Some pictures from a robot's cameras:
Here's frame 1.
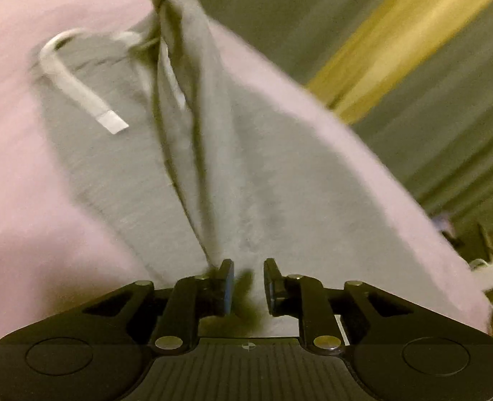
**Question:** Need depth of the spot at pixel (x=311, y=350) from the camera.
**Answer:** 0.059 m

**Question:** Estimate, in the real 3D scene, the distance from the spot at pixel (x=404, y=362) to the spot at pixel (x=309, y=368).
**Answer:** 0.024 m

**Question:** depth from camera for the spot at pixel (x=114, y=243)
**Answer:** 0.121 m

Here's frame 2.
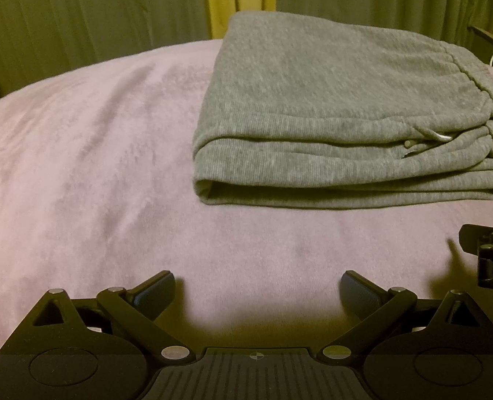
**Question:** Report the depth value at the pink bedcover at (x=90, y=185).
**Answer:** 0.225 m

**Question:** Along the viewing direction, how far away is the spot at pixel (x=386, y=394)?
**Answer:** 0.042 m

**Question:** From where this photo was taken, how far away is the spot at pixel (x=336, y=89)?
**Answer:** 0.229 m

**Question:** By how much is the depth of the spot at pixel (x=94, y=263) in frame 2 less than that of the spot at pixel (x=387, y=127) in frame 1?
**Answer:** 0.921 m

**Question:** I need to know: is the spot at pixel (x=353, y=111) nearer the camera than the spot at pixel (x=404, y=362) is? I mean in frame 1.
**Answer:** no

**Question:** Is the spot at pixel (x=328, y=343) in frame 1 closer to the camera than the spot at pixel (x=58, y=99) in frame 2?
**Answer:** yes

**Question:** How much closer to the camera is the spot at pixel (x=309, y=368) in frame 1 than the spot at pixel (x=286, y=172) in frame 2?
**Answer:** 0.129 m

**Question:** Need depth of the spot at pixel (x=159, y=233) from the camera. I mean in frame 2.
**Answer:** 0.197 m

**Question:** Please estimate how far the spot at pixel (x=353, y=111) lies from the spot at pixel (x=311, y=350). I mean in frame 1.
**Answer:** 1.243 m

